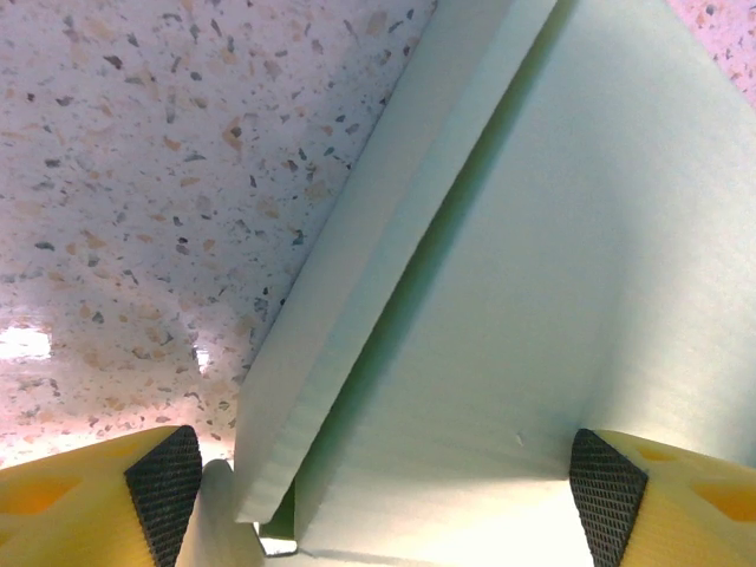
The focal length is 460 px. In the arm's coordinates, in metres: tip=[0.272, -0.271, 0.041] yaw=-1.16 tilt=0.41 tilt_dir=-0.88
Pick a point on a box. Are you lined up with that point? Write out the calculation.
Box: pixel (508, 307)
Going straight down, the gripper lands at: (384, 451)
Error right in the picture: about 0.020 m
Error up in the picture: about 0.033 m
Picture right, in the arm's axes = (cos(yaw), sin(yaw)) = (cos(-1.16), sin(-1.16)) = (0.399, -0.917)
Picture up, in the arm's axes = (-sin(yaw), cos(yaw)) = (0.917, 0.399)
Move = error right * picture right + error up * picture up = 0.020 * (0.399, -0.917) + 0.033 * (0.917, 0.399) = (0.038, -0.005) m
New position = tip + move = (0.272, -0.271) + (0.038, -0.005) = (0.310, -0.276) m
Length of the move = sqrt(0.038^2 + (-0.005)^2) = 0.038 m
Lined up (within 0.02 m)? 0.038 >= 0.02, so no
